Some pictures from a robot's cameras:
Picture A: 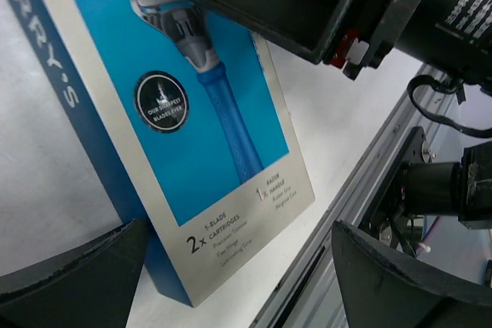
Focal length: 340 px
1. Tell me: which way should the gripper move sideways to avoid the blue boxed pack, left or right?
right
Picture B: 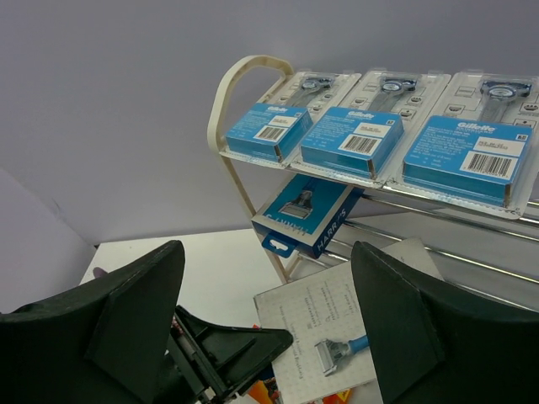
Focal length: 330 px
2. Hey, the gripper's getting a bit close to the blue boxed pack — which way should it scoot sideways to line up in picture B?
right
